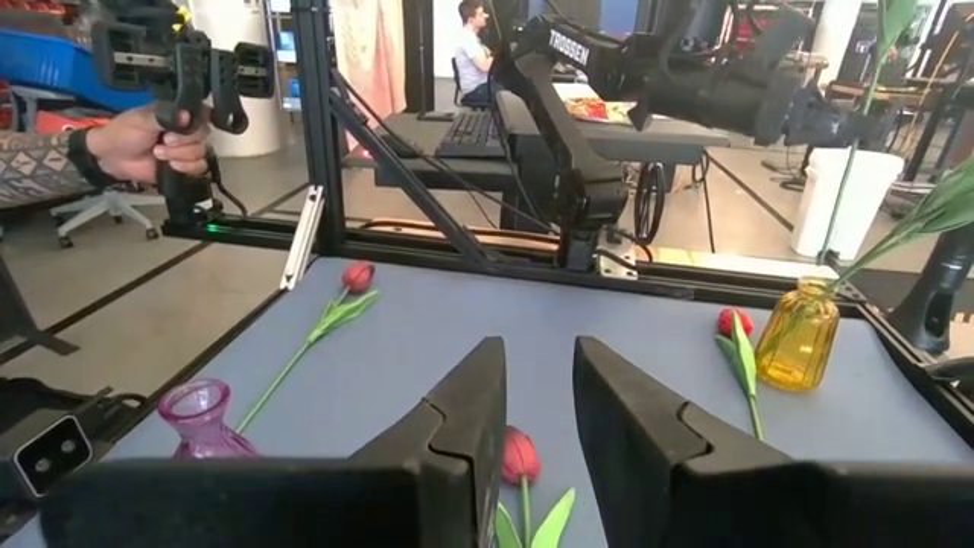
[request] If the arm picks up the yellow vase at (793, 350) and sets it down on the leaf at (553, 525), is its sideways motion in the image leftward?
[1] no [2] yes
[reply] 2
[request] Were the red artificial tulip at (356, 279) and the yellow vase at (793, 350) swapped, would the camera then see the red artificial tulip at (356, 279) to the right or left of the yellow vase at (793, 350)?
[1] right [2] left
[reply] 1
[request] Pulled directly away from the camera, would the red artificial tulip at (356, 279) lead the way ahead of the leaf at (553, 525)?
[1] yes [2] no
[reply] 1
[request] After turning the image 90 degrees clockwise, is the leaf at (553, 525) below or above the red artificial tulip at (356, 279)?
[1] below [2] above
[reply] 1
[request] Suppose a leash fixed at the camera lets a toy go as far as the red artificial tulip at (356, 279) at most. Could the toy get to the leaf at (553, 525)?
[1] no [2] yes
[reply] 2
